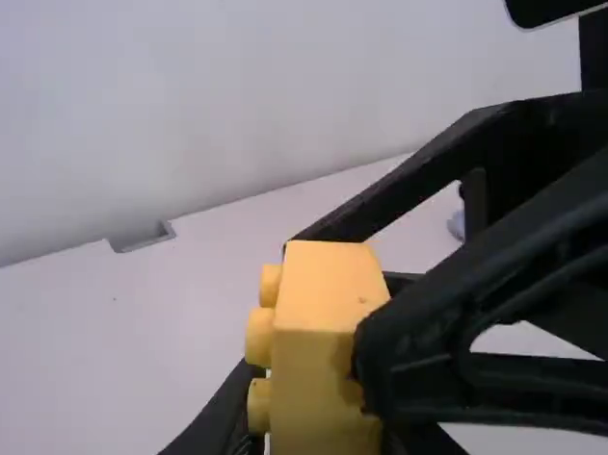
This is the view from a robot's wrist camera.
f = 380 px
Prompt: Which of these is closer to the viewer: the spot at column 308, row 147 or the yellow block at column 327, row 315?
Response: the yellow block at column 327, row 315

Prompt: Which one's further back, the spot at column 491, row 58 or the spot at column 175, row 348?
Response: the spot at column 491, row 58

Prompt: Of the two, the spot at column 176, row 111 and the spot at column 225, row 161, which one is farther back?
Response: the spot at column 225, row 161

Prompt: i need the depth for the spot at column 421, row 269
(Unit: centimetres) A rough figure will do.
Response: roughly 45 cm

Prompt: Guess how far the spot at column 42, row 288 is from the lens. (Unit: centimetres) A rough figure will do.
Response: roughly 34 cm

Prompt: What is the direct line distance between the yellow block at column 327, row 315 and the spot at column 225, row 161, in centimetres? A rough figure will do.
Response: roughly 45 cm

